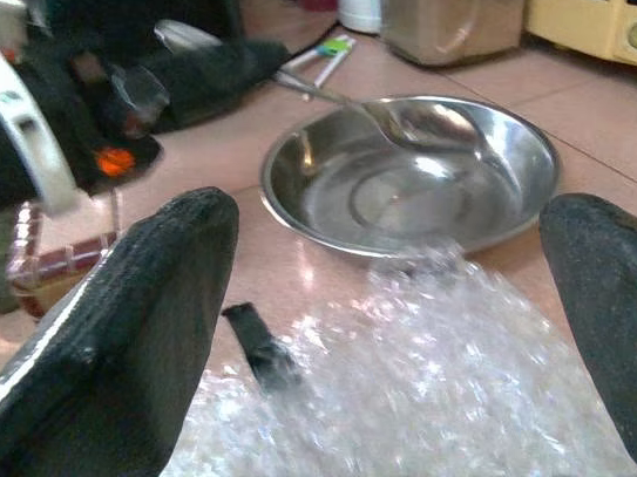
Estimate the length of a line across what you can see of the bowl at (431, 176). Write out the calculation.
Physical span ≈ 15.9 cm
Edge pixels: (261, 176), (558, 176)
Span in the image = 558 − 261 = 297 px
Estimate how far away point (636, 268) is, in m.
0.067
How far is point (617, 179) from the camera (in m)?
0.277
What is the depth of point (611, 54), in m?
0.362
